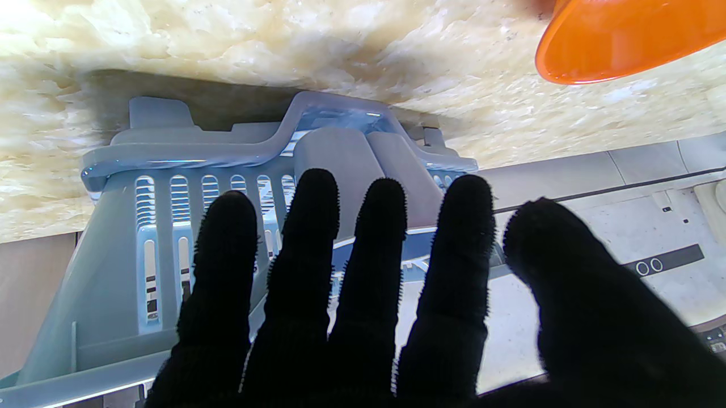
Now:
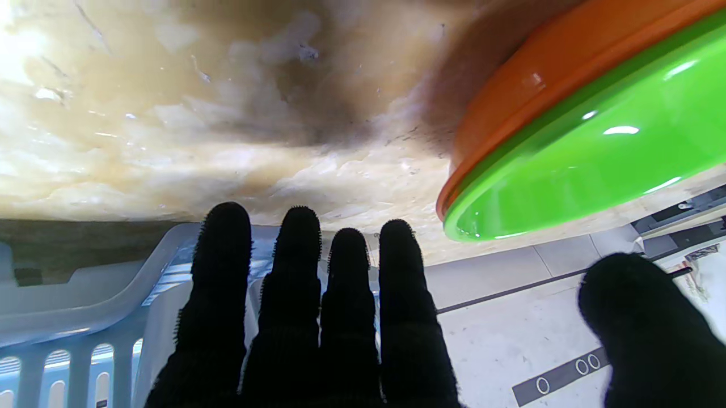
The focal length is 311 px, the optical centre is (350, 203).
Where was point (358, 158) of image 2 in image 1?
[464, 18]
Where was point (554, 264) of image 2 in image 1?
[630, 171]
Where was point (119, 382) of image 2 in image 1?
[277, 200]
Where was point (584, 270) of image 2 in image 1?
[662, 181]
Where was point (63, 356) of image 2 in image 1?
[240, 179]
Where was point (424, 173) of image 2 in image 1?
[520, 39]
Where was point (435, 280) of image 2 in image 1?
[499, 181]
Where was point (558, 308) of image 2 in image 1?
[627, 214]
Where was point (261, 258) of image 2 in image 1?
[362, 127]
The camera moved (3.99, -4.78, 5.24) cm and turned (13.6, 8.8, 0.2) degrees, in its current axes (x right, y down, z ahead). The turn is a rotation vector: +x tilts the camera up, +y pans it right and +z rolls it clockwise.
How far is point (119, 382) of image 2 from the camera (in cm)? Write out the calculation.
Match in image 1: (277, 200)
Lens distortion: small
With the camera's turn undone = (277, 200) rotated by (-13.6, -8.8, -0.2) degrees = (221, 277)
Disparity in y = 277 - 382 = -105 px
Pixels from centre = 277 - 203 = 74 px
Depth = (focal length * move down - pixels from centre * move ahead) / disparity = (311 * (-4.78) - 74 * 5.24) / (-105) = (-1486.58 - 387.76) / (-105) = -1874.34 / (-105) = 17.9 cm
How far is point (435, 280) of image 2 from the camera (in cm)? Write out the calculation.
Match in image 1: (499, 181)
Lens distortion: small
With the camera's turn undone = (499, 181) rotated by (-13.6, -8.8, -0.2) degrees = (445, 254)
Disparity in y = 254 - 280 = -26 px
Pixels from centre = 254 - 203 = 51 px
Depth = (focal length * move down - pixels from centre * move ahead) / disparity = (311 * (-4.78) - 51 * 5.24) / (-26) = (-1486.58 - 267.24) / (-26) = -1753.82 / (-26) = 67.5 cm
